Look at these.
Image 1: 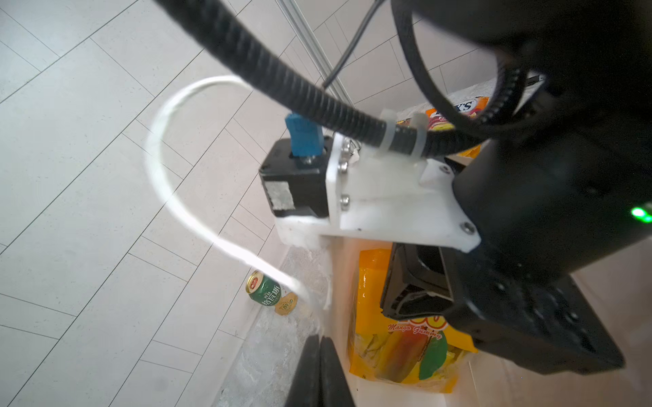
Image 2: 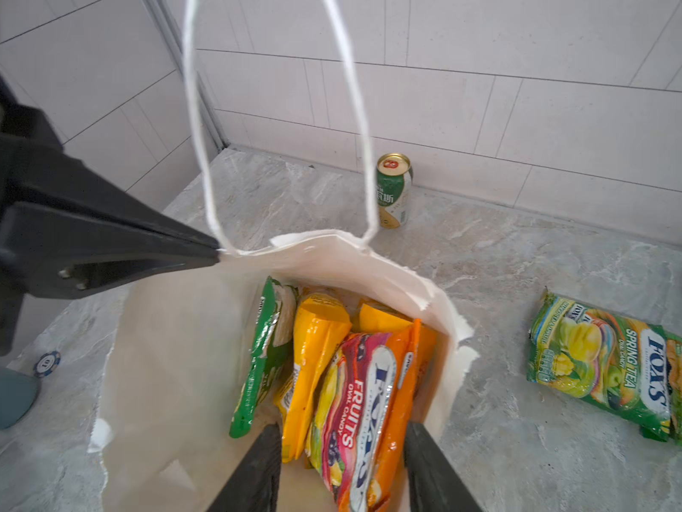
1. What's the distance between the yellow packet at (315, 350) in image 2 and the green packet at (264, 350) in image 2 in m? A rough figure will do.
0.05 m
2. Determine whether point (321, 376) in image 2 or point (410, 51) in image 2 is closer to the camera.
Point (321, 376) in image 2
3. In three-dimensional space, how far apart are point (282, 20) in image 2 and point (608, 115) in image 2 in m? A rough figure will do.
0.53 m
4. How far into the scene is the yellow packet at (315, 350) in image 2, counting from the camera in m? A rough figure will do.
0.23 m
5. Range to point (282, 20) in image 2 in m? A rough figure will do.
0.53 m
